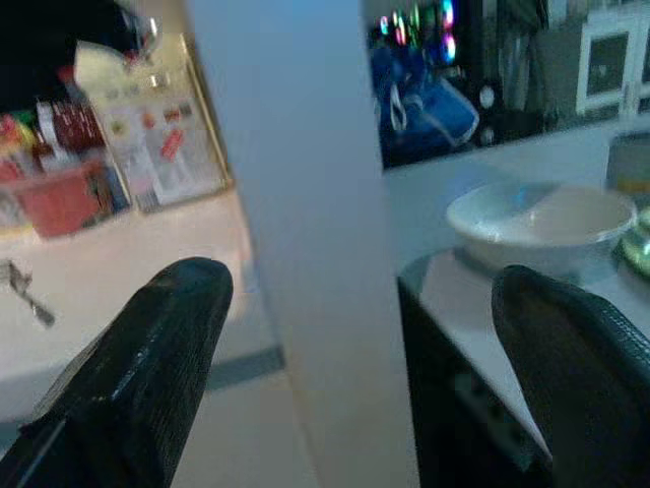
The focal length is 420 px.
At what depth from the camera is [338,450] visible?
36.1cm

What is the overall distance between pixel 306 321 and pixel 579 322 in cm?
23.5

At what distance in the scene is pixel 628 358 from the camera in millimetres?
61

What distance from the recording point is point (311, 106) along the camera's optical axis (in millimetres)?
234

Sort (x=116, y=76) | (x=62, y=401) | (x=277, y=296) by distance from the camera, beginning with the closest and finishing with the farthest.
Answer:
(x=62, y=401) → (x=277, y=296) → (x=116, y=76)

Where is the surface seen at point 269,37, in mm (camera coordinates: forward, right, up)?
(217, -32, 109)

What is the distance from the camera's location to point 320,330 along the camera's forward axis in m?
0.298

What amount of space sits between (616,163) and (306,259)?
439mm

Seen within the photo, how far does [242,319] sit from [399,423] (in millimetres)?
178

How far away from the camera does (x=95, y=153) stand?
2.008 feet

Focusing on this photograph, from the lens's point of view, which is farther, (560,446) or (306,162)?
(306,162)

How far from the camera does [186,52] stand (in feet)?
1.734

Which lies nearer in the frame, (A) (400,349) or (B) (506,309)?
(B) (506,309)

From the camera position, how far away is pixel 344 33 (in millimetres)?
222

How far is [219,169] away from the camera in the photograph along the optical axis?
584 millimetres

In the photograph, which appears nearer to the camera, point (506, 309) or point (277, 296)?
point (506, 309)

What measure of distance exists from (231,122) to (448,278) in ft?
0.928

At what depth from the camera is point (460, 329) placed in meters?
0.350

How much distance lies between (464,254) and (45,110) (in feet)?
2.035

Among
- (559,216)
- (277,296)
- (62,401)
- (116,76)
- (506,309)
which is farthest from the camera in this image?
(116,76)

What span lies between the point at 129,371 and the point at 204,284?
28 millimetres

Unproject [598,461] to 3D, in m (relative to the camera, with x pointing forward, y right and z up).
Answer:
(0.066, 0.043, -0.035)

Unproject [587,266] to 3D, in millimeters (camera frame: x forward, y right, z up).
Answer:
(396, 246, -22)
